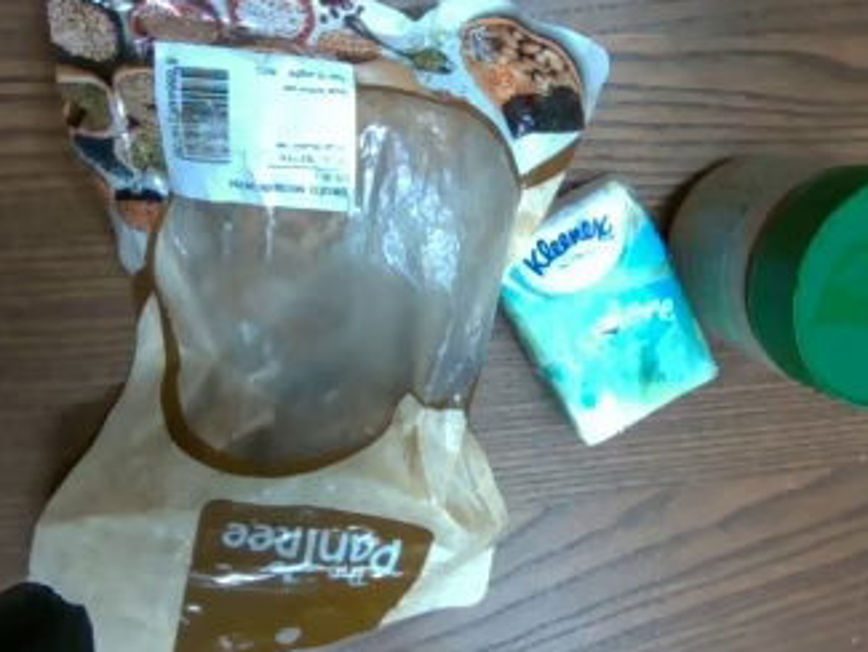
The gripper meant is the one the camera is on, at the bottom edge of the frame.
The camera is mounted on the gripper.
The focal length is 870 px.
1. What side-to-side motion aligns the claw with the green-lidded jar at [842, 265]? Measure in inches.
3.7 inches right
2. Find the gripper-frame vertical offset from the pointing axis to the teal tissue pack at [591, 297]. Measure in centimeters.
3.9 centimeters down
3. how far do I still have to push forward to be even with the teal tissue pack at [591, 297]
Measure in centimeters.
18.1 centimeters
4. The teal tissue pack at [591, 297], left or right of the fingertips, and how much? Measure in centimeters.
3.1 centimeters right
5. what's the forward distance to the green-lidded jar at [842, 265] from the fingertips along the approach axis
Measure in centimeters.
14.3 centimeters
